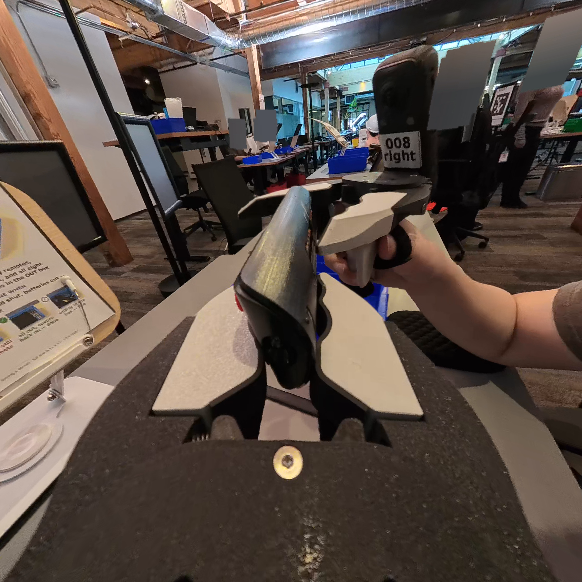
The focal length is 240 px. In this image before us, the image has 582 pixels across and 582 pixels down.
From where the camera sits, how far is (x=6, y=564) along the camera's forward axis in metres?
0.249

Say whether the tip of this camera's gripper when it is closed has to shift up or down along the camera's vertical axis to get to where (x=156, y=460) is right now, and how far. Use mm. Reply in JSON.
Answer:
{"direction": "down", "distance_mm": 42}

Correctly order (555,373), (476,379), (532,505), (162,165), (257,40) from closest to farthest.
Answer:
(532,505) < (476,379) < (162,165) < (555,373) < (257,40)

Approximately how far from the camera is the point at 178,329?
0.287 ft

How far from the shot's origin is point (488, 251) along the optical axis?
84.37 inches

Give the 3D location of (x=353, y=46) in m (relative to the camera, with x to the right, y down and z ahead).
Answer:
(1.219, -4.730, 4.731)

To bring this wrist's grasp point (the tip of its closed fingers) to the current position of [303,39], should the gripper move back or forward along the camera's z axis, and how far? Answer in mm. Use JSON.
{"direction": "forward", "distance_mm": 4771}

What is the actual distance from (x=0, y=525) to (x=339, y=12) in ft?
21.173

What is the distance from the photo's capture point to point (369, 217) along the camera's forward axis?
0.474 ft

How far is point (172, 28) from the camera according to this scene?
3.713 metres

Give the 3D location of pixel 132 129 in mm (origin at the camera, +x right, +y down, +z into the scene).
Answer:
(-485, -495, 749)

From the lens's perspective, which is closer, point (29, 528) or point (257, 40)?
point (29, 528)

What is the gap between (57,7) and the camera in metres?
3.439

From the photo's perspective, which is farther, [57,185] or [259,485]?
[57,185]

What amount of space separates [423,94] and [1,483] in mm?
617

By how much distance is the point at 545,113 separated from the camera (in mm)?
2642

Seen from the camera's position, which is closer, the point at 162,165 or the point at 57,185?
the point at 57,185

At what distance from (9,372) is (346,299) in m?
0.377

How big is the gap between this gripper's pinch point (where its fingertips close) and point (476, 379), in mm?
393

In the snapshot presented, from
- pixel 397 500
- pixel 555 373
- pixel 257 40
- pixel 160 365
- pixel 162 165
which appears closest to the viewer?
pixel 397 500

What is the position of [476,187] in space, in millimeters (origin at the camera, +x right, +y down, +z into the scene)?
(1374, -768, 1807)

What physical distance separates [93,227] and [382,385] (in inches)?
42.02

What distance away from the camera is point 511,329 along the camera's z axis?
310 millimetres

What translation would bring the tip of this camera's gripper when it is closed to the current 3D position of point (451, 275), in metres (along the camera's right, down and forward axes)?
(0.189, -0.010, 0.142)

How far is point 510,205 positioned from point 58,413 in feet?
14.136

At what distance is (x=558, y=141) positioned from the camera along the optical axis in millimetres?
3932

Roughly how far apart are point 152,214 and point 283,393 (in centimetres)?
192.1
